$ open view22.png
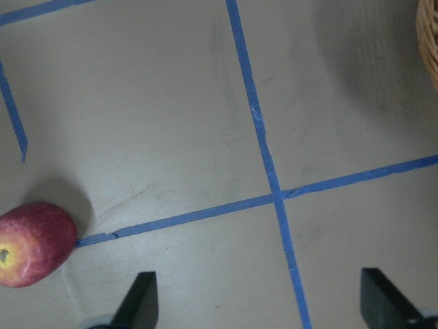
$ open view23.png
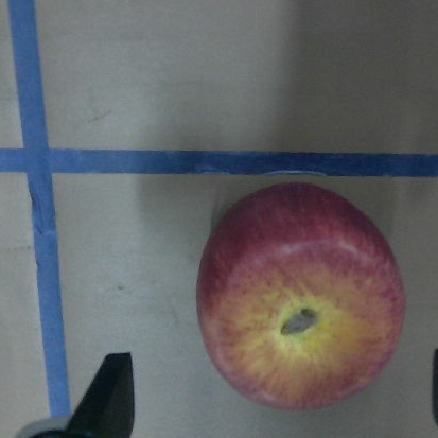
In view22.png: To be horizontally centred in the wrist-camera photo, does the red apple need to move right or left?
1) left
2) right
2
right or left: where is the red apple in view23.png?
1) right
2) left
1
